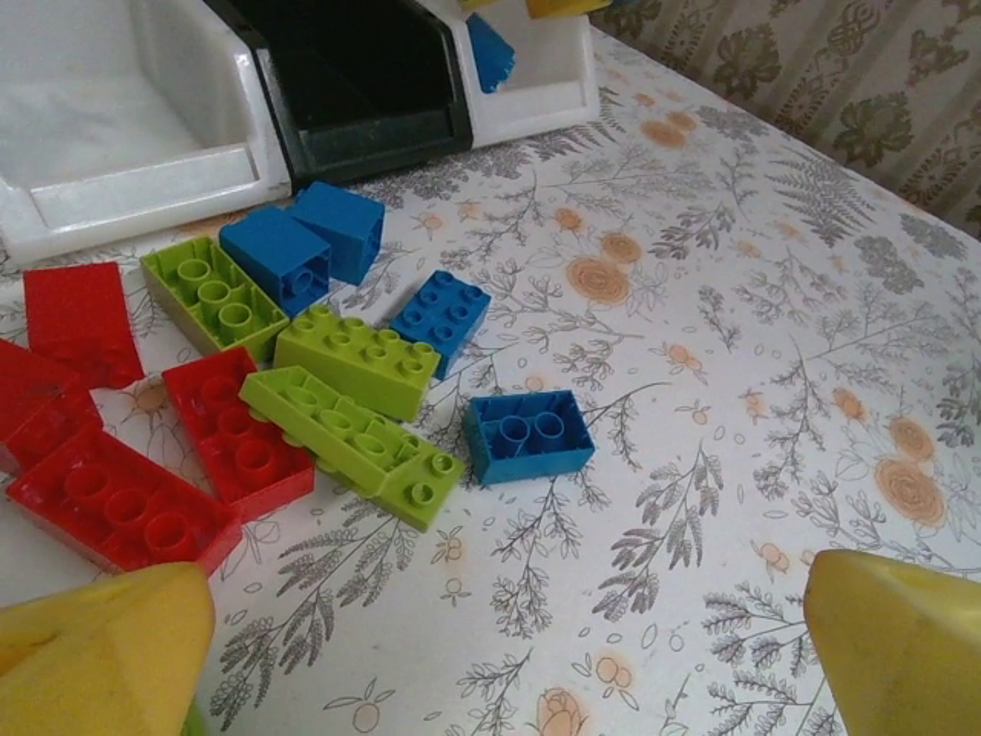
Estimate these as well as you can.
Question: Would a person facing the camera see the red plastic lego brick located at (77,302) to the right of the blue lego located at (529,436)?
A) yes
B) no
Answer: A

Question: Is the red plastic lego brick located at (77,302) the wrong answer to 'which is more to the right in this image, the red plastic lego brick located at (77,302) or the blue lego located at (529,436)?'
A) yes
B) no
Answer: A

